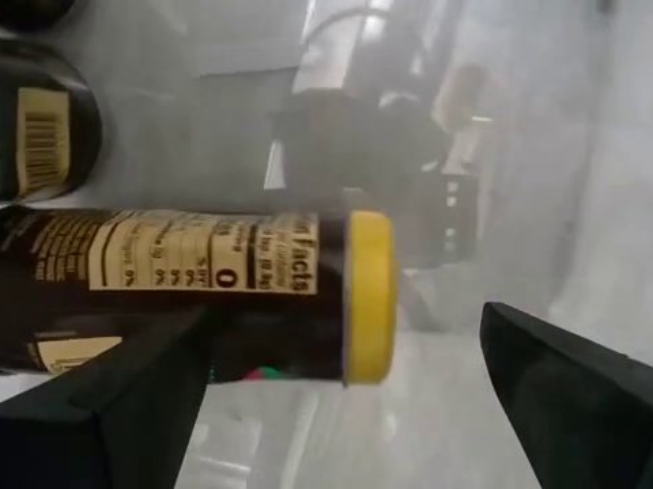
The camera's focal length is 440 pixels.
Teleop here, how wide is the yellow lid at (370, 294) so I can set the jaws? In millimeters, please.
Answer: 13 millimeters
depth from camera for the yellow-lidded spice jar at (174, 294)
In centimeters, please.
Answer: 11.0 centimeters
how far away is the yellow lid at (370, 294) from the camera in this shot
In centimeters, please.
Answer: 10.8 centimeters
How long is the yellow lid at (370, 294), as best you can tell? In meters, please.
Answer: 0.045 meters
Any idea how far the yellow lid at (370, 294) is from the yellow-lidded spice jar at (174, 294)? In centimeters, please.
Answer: 4.9 centimeters
